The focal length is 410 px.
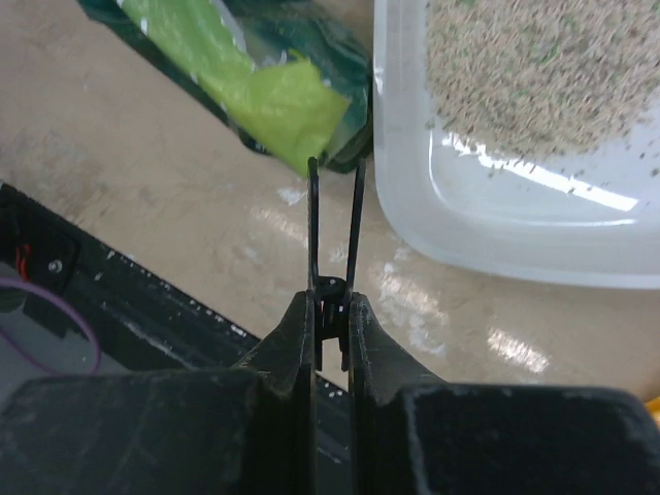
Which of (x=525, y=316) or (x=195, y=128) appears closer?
(x=525, y=316)

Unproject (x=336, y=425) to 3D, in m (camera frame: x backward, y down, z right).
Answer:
(-0.381, 0.162, -0.001)

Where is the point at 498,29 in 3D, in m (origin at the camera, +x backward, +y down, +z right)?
(-0.300, -0.168, 0.120)

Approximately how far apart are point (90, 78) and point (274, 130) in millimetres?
374

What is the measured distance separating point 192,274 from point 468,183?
279 mm

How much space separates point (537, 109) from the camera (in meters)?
0.302

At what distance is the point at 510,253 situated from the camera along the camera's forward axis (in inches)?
10.90

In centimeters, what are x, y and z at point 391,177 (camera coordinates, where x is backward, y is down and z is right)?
(-27.0, -5.0, 3.5)

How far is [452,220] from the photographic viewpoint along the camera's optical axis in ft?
1.082

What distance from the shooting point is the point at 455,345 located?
34.7 cm

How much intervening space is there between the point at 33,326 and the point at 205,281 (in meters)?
0.241

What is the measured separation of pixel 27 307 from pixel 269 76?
48.2cm

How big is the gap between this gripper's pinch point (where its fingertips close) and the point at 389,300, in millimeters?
215

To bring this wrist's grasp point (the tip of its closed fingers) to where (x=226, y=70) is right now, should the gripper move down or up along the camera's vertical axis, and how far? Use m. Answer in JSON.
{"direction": "up", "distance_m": 0.092}

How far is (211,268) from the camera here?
1.327 feet

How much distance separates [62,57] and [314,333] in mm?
489

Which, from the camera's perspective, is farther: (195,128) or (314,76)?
(195,128)

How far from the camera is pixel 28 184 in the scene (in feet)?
1.505

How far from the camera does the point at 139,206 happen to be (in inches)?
16.54

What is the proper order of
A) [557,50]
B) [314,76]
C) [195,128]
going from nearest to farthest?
[314,76]
[557,50]
[195,128]

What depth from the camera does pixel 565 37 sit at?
11.37 inches

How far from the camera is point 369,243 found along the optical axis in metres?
0.357

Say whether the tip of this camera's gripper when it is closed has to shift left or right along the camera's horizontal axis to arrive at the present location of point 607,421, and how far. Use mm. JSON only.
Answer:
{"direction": "right", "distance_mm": 23}

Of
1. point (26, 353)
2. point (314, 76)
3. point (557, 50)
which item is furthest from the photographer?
point (26, 353)

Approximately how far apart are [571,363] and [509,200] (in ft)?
0.460

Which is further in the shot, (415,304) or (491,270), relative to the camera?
(415,304)

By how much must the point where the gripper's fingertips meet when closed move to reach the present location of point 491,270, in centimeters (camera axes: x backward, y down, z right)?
(-10.8, -0.7, 9.9)
